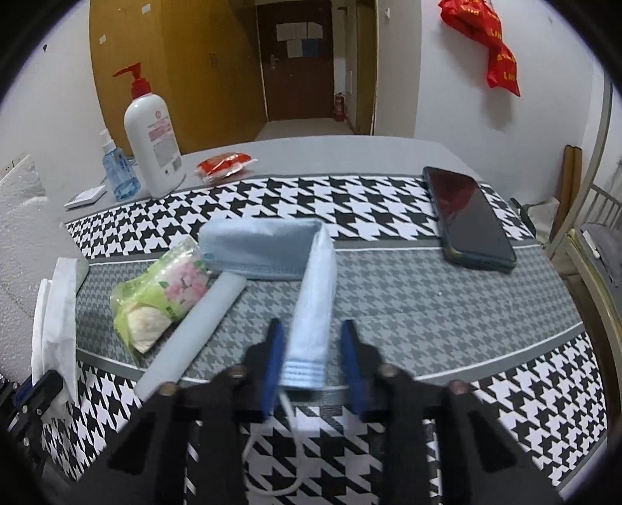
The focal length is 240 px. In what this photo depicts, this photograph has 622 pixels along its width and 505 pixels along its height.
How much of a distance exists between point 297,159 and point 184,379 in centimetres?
29.5

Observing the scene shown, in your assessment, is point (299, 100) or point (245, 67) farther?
point (299, 100)

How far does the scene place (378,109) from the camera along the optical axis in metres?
1.52

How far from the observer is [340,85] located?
9.172ft

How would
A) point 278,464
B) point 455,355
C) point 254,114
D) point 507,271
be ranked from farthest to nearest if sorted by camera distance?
1. point 254,114
2. point 507,271
3. point 455,355
4. point 278,464

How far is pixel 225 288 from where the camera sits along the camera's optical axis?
0.15m

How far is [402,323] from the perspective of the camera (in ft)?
0.46

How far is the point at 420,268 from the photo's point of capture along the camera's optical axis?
17.1 centimetres

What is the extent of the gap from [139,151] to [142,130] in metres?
0.03

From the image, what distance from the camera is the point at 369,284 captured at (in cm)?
16.4

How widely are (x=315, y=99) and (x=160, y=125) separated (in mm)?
3608

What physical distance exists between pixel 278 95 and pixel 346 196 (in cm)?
369.7

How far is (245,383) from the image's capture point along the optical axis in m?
0.08

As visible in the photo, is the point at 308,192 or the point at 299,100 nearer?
the point at 308,192

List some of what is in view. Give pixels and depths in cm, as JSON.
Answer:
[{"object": "blue spray bottle", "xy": [118, 170], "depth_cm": 26.7}, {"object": "green tissue packet", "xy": [164, 295], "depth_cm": 12.9}, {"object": "pale foam stick", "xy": [194, 333], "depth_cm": 13.1}, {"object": "red packet", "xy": [224, 164], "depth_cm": 26.9}, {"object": "folded light-blue face mask", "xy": [307, 279], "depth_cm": 12.0}, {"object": "white pump bottle", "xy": [151, 140], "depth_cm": 21.9}]

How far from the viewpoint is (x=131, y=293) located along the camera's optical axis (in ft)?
0.40

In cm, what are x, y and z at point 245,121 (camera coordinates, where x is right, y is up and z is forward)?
(-72.9, 159.3, 223.8)

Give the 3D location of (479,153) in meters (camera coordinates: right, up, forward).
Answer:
(0.968, 0.643, 1.012)
